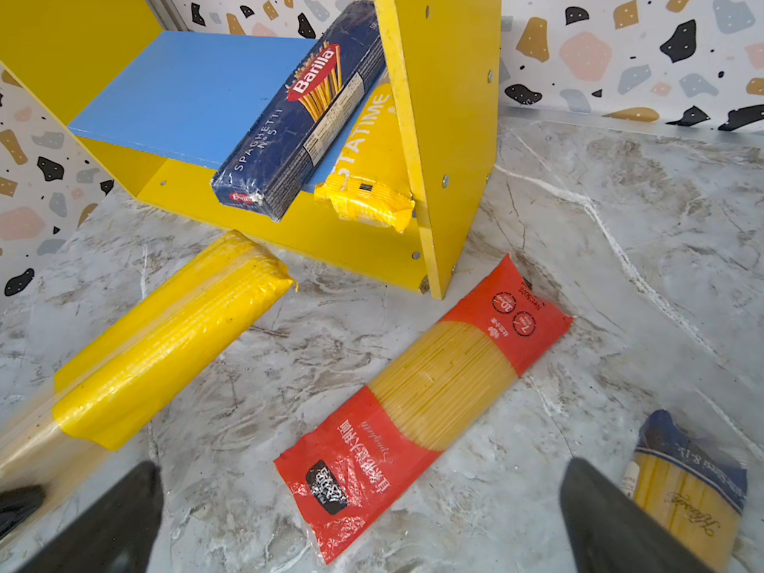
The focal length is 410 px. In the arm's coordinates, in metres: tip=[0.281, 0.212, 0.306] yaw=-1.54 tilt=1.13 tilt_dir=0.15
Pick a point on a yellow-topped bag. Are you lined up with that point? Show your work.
Yellow-topped bag: at (365, 187)
Where the gripper would land, going straight down: (454, 548)
Gap right in the picture ≈ -0.024 m
Gap up in the picture ≈ 0.201 m
Picture right, in the arm's axes = (cos(yaw), sin(yaw)) = (cos(-1.54), sin(-1.54)) = (0.031, -1.000)
Picture up, in the arm's axes = (-sin(yaw), cos(yaw)) = (1.000, 0.031)
Move = gap right × picture right + gap up × picture up = -0.024 × (0.031, -1.000) + 0.201 × (1.000, 0.031) = (0.200, 0.030) m
Goal = tip + move = (0.281, 0.212) + (0.200, 0.030) = (0.481, 0.242) m
Length of the move = √(0.200² + 0.030²) = 0.202 m
Lined up (within 0.02 m)? 0.202 ≥ 0.02, so no
